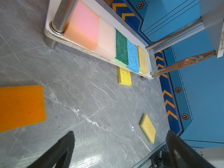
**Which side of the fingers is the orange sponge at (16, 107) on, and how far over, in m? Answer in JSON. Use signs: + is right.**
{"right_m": -0.183}

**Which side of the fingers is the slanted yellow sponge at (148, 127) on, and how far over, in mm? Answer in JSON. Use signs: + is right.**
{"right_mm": 137}

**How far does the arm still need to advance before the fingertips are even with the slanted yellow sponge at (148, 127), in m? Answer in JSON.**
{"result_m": 0.251}

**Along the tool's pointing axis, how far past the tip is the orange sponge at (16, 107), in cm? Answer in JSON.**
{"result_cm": 7.1}

